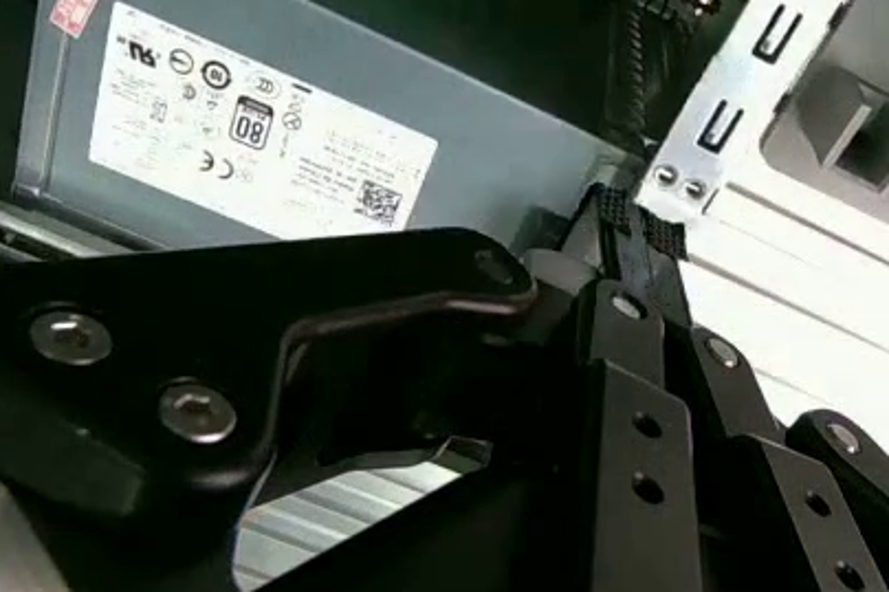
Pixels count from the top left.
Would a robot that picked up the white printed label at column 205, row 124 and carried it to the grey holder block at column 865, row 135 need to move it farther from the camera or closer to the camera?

farther

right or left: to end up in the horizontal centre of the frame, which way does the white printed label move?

right

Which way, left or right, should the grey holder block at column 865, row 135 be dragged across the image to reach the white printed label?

left

